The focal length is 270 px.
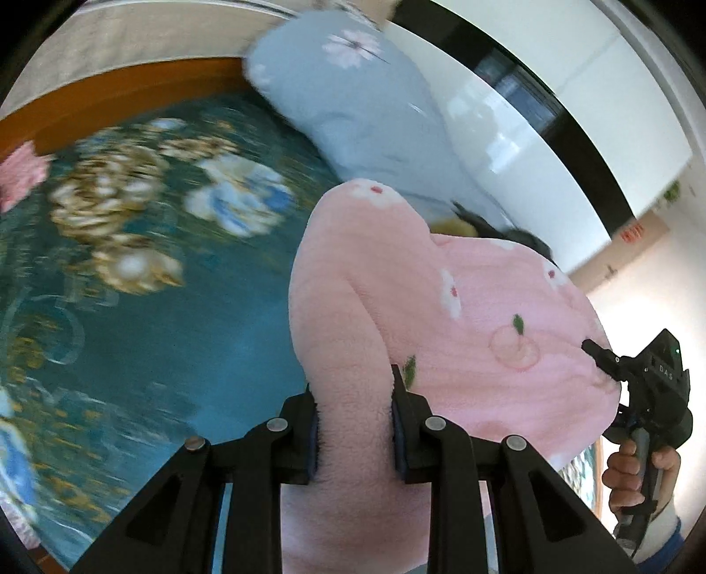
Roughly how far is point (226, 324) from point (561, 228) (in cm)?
186.8

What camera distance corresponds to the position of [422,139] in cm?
53.6

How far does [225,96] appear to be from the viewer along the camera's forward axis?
521 mm

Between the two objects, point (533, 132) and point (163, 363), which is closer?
point (163, 363)

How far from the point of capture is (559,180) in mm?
1162

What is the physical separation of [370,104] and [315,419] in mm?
654

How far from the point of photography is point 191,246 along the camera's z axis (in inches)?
11.55

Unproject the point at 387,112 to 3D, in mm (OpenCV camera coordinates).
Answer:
(86, -437, 512)

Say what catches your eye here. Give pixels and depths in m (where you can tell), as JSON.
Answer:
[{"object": "teal floral bedspread", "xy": [132, 274], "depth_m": 0.232}, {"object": "fluffy pink garment", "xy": [477, 318]}]

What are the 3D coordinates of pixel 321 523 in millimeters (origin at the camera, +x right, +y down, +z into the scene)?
(-10, 78, 72)

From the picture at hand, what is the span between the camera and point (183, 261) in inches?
10.95

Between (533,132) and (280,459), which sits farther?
(533,132)

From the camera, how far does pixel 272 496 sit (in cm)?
5.2

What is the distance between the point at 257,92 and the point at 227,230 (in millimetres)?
621

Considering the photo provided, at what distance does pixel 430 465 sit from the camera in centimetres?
6.7

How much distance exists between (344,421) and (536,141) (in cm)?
177.7

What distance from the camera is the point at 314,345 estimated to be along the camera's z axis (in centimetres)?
10.8

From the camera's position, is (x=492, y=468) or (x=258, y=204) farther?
(x=258, y=204)
